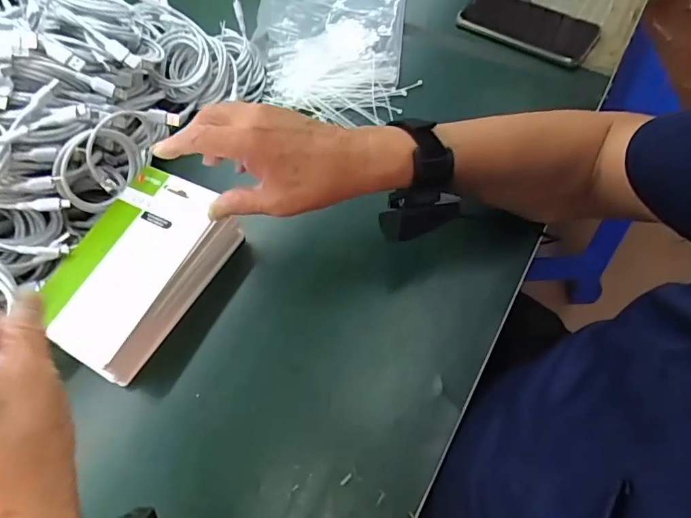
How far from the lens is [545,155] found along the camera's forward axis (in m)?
0.42

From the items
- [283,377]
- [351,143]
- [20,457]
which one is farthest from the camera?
[283,377]

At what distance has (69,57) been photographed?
46.6 cm

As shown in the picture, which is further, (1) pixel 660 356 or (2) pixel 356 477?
(2) pixel 356 477

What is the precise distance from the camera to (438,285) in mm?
487

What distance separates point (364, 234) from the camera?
1.666ft

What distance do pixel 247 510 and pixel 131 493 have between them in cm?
9.0

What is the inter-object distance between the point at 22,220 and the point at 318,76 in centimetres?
34.4

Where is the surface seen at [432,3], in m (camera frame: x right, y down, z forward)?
(0.140, -0.410, 0.796)

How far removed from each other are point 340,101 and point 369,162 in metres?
0.22

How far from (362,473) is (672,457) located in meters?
0.25

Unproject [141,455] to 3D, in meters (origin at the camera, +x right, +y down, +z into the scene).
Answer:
(-0.166, 0.159, 0.403)

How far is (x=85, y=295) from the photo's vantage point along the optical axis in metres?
0.44

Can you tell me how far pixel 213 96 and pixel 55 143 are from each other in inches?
7.42

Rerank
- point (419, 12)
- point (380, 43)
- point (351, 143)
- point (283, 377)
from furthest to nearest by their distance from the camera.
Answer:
point (419, 12) > point (380, 43) > point (283, 377) > point (351, 143)

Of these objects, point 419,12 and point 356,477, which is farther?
point 419,12

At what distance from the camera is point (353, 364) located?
1.456 feet

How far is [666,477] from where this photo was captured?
0.19m

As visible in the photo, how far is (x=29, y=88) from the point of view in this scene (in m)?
0.46

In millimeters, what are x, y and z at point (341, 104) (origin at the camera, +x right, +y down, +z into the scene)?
(-4, -179, 575)

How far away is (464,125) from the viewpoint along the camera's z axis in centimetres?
41.8

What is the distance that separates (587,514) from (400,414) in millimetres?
209

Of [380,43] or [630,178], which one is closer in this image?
[630,178]
